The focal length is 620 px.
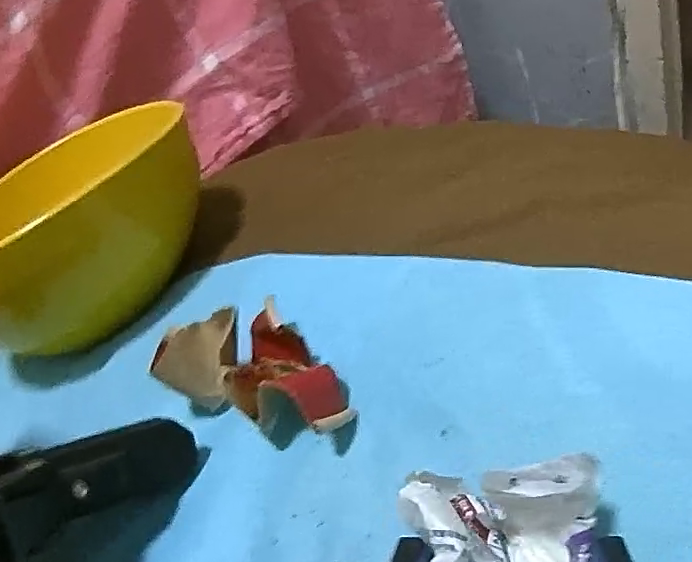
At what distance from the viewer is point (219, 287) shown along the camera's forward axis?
235mm

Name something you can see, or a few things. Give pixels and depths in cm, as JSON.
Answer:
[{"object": "crumpled white wrapper", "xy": [509, 541], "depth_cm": 10.6}, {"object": "brown cloth", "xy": [609, 181], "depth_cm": 18.3}]

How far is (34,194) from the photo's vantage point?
30.6cm

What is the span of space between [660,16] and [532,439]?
21.04 inches

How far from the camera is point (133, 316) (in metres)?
0.250

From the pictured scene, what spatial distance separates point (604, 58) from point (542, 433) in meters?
0.530

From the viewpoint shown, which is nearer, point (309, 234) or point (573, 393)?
point (573, 393)

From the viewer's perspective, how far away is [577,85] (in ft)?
1.898

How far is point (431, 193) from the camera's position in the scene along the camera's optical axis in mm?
218

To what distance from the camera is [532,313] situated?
0.155 m

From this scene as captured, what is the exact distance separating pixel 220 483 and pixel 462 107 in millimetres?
488

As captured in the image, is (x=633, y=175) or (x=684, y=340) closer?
(x=684, y=340)

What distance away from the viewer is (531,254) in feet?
0.562

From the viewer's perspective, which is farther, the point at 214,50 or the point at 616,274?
the point at 214,50

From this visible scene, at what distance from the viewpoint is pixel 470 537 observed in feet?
0.345

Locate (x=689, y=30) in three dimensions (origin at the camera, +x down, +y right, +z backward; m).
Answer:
(-0.295, 0.350, -0.562)

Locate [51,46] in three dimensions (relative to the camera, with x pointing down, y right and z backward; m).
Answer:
(-0.143, -0.181, -0.318)

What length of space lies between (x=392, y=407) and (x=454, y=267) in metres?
0.050
